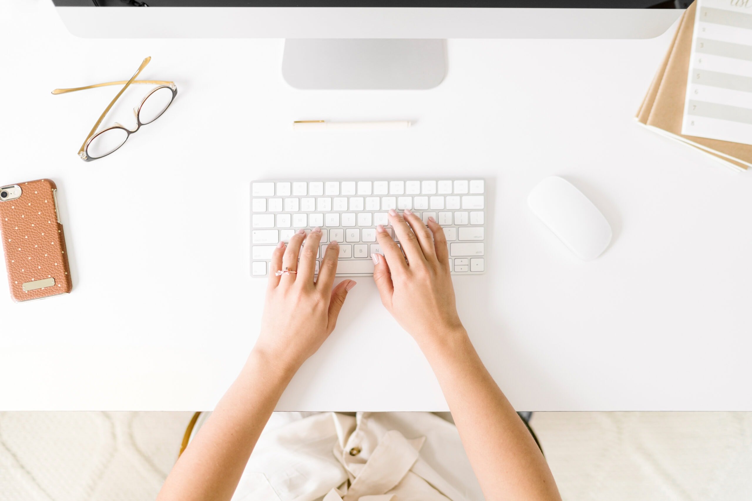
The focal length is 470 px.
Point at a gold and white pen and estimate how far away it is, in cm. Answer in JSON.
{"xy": [350, 125], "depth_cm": 56.9}
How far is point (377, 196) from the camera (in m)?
0.558
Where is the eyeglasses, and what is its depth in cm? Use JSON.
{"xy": [141, 113], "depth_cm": 56.9}
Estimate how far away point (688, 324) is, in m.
0.552
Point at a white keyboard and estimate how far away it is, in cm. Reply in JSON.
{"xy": [363, 217], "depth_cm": 55.6}
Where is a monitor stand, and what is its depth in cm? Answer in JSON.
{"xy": [364, 64], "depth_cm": 56.9}
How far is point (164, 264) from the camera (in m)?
0.560
